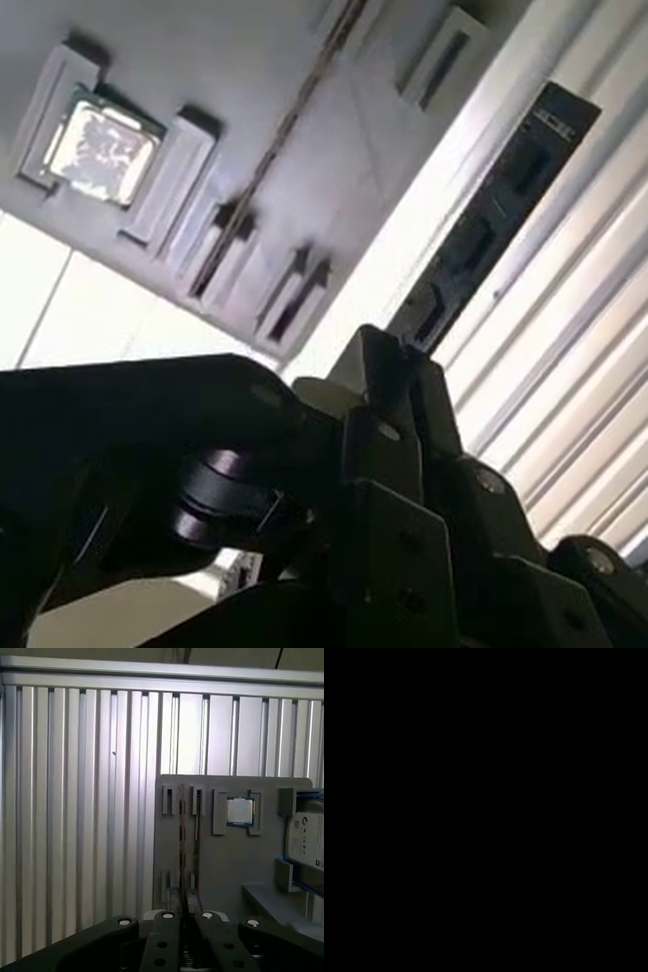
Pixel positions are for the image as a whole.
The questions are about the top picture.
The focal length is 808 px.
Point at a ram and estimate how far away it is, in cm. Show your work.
Location: (506, 206)
Endpoints: (410, 342), (574, 96)
Size in pixels = √((574 − 410)² + (342 − 96)²) = 296 px
True size ≈ 5.2 cm
Depth = focal length × true size / size in pixels = 808 × 5.2 / 296 = 14.2 cm
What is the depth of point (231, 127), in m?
0.31
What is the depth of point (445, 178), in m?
0.32
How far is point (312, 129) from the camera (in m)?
0.31
